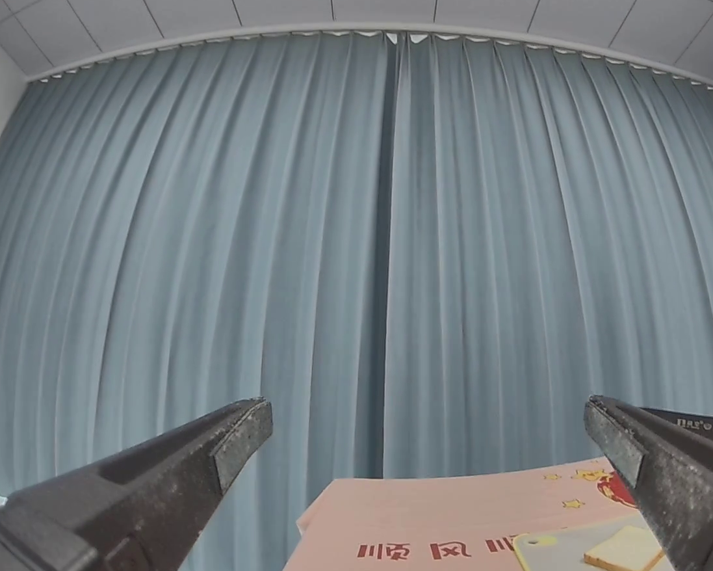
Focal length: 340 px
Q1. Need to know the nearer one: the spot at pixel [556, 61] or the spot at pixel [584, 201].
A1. Pretty sure it's the spot at pixel [584, 201].

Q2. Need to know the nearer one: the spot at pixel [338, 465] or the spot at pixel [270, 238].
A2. Pretty sure it's the spot at pixel [338, 465].

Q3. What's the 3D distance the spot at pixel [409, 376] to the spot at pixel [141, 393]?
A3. Looks like 1.09 meters.

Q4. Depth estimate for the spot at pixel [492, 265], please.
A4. That's 1.27 meters.

